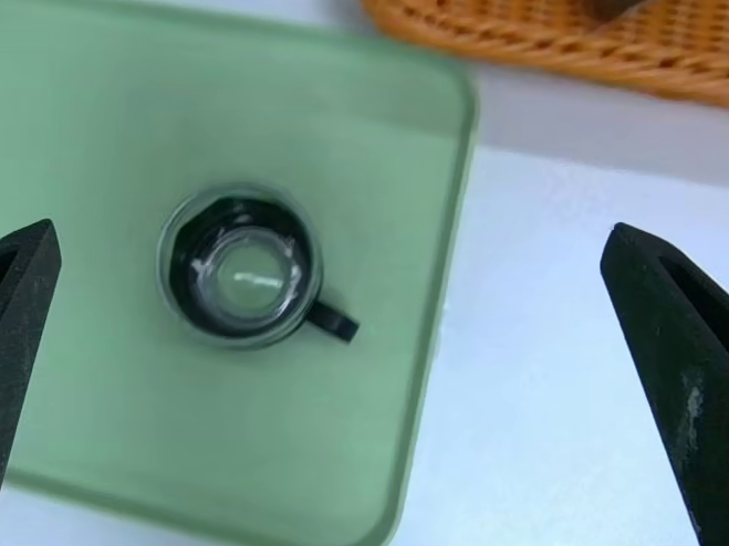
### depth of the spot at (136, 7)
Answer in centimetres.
38.8 cm

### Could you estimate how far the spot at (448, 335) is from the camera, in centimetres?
36.8 cm

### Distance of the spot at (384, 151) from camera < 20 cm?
Nope

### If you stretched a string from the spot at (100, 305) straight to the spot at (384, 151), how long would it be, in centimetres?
17.0 cm

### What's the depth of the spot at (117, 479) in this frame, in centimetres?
34.9 cm

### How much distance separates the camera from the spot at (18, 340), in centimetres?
9.8 cm

